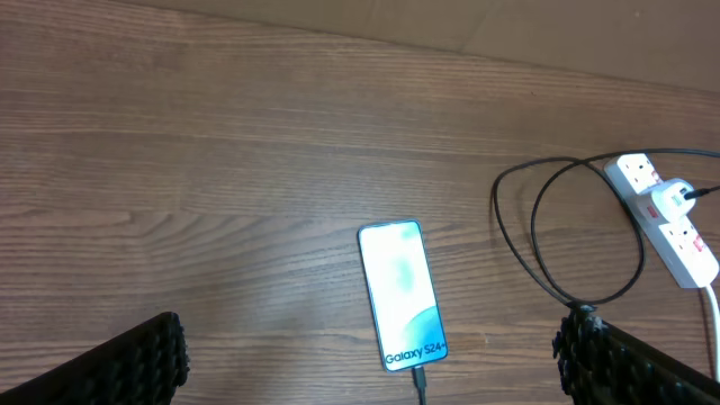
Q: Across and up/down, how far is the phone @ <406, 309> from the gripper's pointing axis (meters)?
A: 0.050 right, then 0.210 down
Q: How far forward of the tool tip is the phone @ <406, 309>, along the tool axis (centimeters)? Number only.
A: 23.9
